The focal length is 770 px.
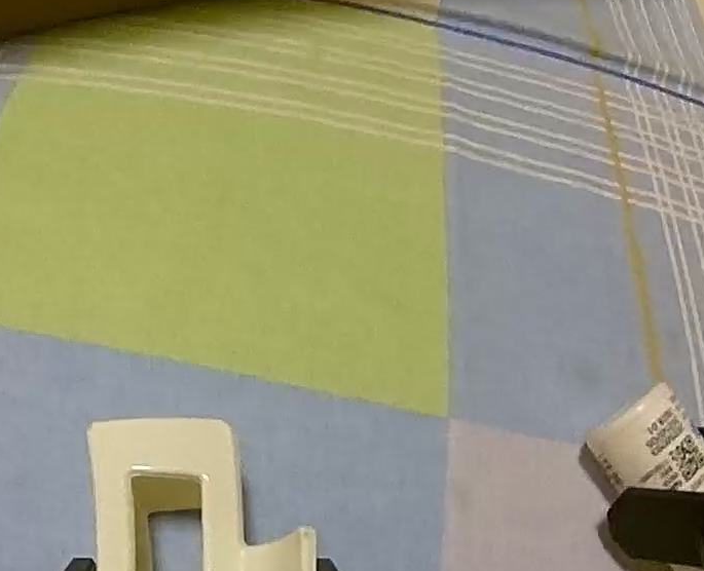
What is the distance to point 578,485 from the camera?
20.2 cm

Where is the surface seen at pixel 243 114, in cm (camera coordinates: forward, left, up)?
(25.2, 3.5, 5.7)

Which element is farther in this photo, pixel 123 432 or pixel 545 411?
pixel 545 411

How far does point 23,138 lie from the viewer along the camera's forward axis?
8.97 inches

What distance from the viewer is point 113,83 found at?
0.816 feet

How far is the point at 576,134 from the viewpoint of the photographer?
284 millimetres

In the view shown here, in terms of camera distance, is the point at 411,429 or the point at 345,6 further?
the point at 345,6

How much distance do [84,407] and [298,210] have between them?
3.50 inches

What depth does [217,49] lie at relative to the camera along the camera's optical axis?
0.268 m

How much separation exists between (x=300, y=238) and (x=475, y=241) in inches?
2.20

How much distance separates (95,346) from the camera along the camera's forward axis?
192 millimetres

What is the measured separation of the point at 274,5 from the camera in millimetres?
290

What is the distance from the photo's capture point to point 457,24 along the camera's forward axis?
1.001 ft

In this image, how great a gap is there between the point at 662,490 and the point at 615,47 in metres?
0.219

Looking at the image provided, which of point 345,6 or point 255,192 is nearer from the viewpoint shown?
point 255,192

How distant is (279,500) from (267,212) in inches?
3.51

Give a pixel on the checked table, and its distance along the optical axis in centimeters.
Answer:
[182, 232], 22.0 centimeters

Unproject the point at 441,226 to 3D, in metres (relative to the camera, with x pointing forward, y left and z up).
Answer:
(0.242, -0.028, 0.019)
